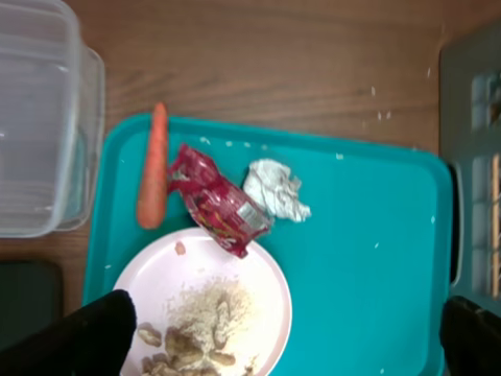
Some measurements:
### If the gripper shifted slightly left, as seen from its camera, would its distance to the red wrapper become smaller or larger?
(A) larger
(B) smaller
(B)

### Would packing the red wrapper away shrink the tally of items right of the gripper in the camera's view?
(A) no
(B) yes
(A)

